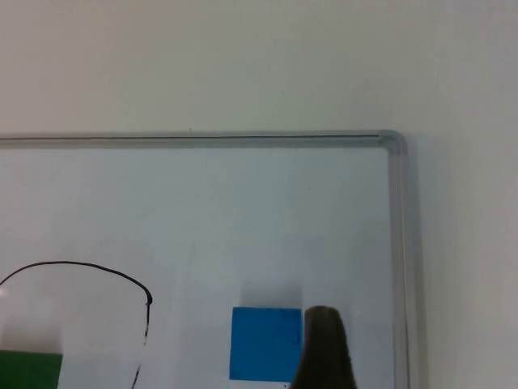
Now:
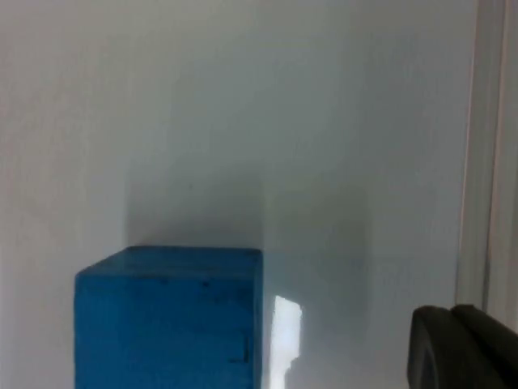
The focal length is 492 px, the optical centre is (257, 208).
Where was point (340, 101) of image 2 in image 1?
[336, 251]
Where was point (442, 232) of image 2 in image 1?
[384, 308]
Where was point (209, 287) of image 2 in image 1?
[285, 310]
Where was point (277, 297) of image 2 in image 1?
hidden
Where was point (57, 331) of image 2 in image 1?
[207, 355]
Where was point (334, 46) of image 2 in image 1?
[332, 229]
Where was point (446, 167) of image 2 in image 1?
[383, 279]
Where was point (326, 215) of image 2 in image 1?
[332, 300]
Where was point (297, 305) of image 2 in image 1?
hidden
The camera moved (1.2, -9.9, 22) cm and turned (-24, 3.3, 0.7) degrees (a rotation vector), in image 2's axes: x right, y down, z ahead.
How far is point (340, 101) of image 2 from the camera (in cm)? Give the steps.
In image 1: (336, 251)
Lens distortion: small
Without the rotation = (336, 251) rotated by (24, -3.3, -0.7) degrees = (309, 38)
Shift in y = 38 − 101 = -63 px
Pixels from centre = 38 − 208 = -170 px
Depth = (focal length × move down − pixels from centre × move ahead) / shift = (492 × (-9.9) − (-170) × 22) / (-63) = (-4870.8 − (-3740)) / (-63) = -1130.8 / (-63) = 17.9 cm
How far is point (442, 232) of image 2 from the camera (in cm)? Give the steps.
In image 1: (384, 308)
Lens distortion: small
Without the rotation = (384, 308) rotated by (24, -3.3, -0.7) degrees = (354, 97)
Shift in y = 97 − 232 = -135 px
Pixels from centre = 97 − 208 = -111 px
Depth = (focal length × move down − pixels from centre × move ahead) / shift = (492 × (-9.9) − (-111) × 22) / (-135) = (-4870.8 − (-2442)) / (-135) = -2428.8 / (-135) = 18.0 cm
